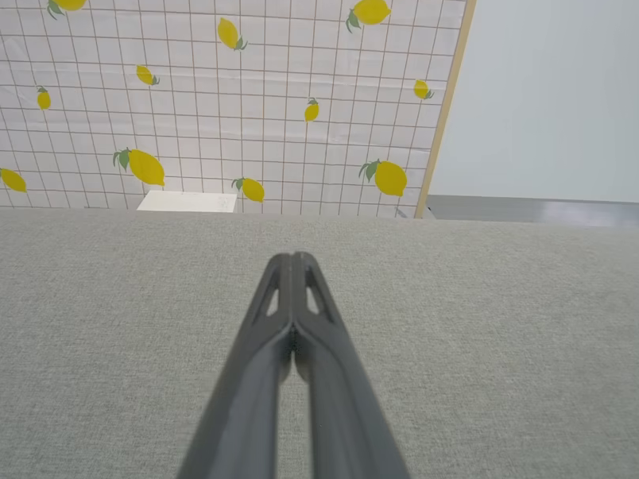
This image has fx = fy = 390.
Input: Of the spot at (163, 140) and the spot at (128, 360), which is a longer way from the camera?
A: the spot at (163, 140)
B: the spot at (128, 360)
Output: A
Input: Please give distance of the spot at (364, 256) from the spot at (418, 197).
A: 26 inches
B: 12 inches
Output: A
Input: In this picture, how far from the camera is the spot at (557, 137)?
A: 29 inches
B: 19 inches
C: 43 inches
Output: C
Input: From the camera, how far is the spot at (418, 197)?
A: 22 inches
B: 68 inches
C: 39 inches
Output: C
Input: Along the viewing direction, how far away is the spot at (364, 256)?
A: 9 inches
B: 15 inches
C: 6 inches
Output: B
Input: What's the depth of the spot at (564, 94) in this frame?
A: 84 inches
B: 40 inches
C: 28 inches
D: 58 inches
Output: B
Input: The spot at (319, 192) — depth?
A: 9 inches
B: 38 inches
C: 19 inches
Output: B
